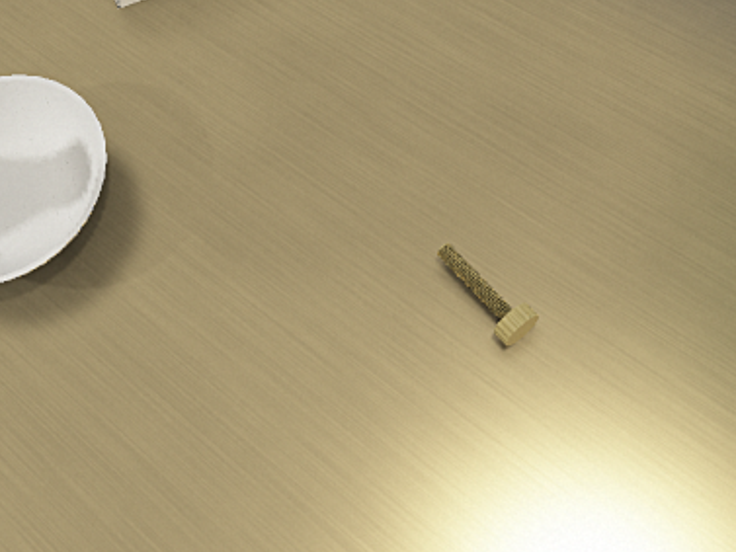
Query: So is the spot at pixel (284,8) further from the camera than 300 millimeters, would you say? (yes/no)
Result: yes
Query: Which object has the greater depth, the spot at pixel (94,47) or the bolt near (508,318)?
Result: the spot at pixel (94,47)
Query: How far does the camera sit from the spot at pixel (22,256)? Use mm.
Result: 492 millimeters
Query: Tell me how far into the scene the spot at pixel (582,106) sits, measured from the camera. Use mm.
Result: 497 millimeters
